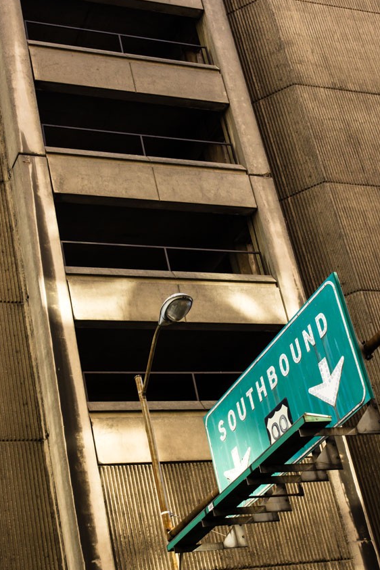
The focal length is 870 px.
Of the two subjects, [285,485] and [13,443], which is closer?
[285,485]

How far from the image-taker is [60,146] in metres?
26.5

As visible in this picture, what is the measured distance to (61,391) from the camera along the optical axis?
18.1m

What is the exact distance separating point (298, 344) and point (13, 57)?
14.5m

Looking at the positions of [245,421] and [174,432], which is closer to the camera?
[245,421]

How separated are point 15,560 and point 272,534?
5.26m

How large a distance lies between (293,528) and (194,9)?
15900 millimetres

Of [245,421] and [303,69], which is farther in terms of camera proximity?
[303,69]

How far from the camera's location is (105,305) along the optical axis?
19.9 m

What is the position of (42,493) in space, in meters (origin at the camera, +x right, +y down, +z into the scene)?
(-3.06, 4.32, 17.96)

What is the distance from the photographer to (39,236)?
65.5 feet

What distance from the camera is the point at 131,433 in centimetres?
1833

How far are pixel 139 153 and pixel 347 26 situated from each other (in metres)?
7.58

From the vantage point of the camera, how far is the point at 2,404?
1884 cm

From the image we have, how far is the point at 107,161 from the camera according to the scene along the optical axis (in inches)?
875

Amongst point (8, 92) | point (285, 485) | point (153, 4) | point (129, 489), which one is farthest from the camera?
point (153, 4)

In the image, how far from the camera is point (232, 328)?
2124 centimetres

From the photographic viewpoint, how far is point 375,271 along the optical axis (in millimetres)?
22601

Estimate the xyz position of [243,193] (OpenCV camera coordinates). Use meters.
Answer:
(1.39, -2.40, 23.05)

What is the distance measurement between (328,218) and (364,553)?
890 centimetres

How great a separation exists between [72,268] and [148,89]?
22.2 feet

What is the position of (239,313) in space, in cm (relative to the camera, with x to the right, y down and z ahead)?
(119, 69, 2119)

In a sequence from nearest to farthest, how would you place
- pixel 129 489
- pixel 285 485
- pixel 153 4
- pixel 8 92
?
1. pixel 285 485
2. pixel 129 489
3. pixel 8 92
4. pixel 153 4
